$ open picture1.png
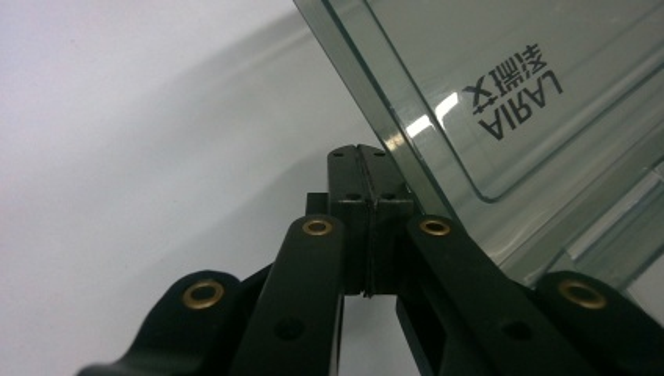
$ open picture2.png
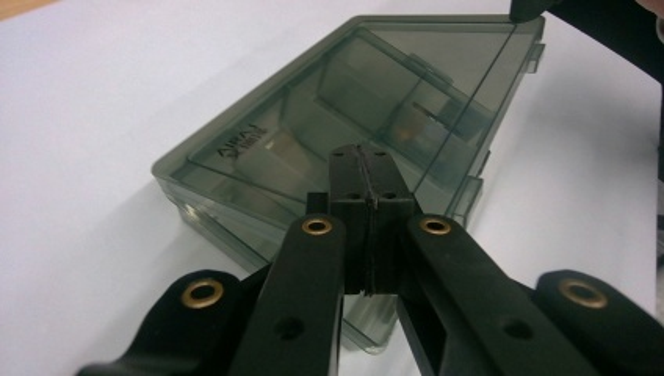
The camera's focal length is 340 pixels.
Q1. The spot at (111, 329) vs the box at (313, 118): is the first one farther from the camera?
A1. No.

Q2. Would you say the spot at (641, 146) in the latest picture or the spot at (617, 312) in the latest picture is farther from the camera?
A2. The spot at (641, 146) in the latest picture.

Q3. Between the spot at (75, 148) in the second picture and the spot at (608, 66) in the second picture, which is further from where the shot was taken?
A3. The spot at (608, 66) in the second picture.

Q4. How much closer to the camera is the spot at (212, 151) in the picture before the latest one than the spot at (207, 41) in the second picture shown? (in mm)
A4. 163 millimeters.

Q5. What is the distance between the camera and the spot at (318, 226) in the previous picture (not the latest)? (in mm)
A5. 80 millimeters.

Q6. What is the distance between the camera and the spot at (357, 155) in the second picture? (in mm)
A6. 117 millimeters.

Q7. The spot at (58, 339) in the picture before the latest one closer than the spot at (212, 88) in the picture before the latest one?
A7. Yes.

